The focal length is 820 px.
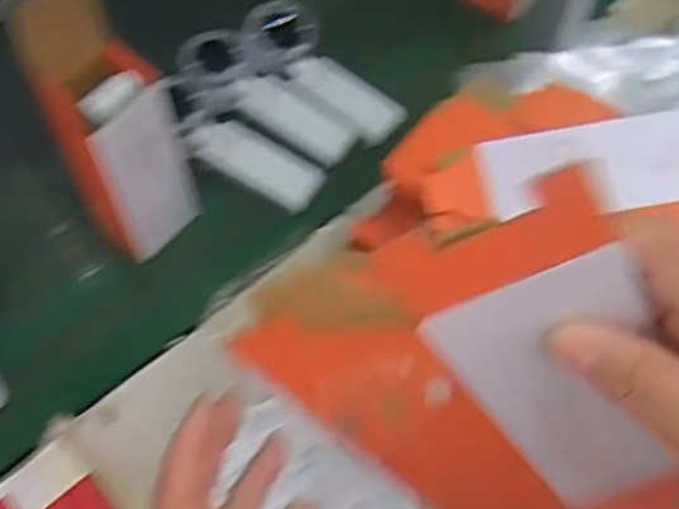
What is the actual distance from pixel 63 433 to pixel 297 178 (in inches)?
11.06

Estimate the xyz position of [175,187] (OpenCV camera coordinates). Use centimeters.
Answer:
(-12.8, -5.2, 63.5)

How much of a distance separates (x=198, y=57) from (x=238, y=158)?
0.328ft

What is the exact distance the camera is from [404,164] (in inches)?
21.27

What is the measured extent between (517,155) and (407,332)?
29.5 centimetres

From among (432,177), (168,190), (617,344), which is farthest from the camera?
(168,190)

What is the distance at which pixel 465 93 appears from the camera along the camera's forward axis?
580 millimetres

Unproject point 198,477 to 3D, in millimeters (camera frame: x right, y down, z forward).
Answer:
(-52, 83, 300)

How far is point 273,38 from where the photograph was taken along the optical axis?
0.740 metres

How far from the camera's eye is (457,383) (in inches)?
10.73

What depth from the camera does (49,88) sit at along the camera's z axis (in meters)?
0.546

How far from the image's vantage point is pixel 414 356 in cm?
25.6

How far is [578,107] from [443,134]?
9.1 centimetres

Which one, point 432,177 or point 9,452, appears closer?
point 432,177

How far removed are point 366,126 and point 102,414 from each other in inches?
13.03

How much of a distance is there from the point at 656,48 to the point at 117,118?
17.17 inches

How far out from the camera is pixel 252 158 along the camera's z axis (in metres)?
0.711

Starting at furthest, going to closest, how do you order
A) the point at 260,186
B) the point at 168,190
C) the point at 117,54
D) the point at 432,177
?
the point at 260,186 → the point at 168,190 → the point at 117,54 → the point at 432,177

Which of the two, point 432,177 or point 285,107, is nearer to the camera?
point 432,177

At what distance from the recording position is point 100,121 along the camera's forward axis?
55.4 centimetres

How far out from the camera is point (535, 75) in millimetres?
689

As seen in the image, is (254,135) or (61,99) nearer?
(61,99)

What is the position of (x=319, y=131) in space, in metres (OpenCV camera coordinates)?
(-0.018, -0.109, 0.731)
